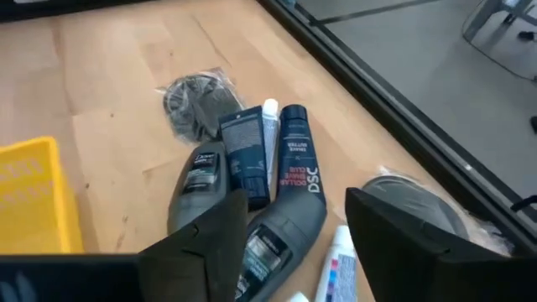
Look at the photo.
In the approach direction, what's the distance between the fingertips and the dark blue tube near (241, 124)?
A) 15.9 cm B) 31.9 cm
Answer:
A
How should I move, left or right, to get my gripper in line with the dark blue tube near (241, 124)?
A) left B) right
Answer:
A
